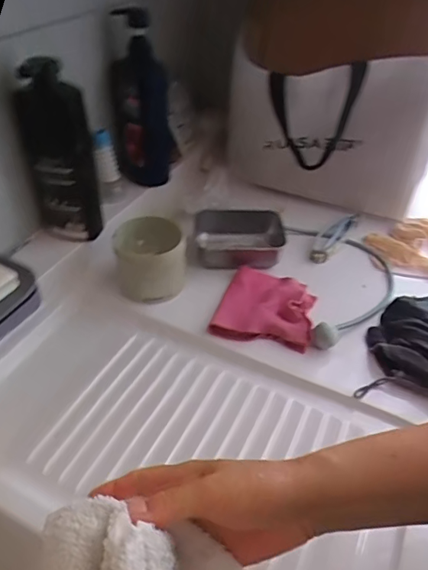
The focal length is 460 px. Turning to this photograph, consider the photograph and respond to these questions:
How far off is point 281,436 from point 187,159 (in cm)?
55.3

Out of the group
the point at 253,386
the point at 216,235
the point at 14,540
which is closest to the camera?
the point at 14,540

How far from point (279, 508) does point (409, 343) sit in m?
0.330

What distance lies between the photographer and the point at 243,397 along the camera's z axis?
0.548m

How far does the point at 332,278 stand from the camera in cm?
71.5

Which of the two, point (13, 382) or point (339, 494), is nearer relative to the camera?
point (339, 494)

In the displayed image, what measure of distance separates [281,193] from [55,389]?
52.6 cm

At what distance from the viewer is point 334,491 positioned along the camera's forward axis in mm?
303

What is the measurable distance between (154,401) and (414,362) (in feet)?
1.043

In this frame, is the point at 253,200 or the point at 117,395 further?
the point at 253,200

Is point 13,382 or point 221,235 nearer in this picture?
point 13,382

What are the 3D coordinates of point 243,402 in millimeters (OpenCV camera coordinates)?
(35, 139, 549)

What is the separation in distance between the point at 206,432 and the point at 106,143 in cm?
47.8

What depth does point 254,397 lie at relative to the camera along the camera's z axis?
1.782 ft

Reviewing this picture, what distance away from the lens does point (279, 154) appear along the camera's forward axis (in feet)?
2.493

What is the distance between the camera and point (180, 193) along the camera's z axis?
74.8 cm

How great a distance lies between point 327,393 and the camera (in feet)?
1.768

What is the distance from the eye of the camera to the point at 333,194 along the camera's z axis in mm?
884

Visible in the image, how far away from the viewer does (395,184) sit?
843 millimetres

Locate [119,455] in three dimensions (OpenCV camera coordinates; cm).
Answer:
(-11.7, 21.0, 57.3)

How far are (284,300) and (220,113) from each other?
427mm

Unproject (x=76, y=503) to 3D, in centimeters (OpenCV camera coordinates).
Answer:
(-13.4, 21.3, 45.4)

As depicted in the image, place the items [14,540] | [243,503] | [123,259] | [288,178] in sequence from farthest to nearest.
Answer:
[288,178], [123,259], [14,540], [243,503]
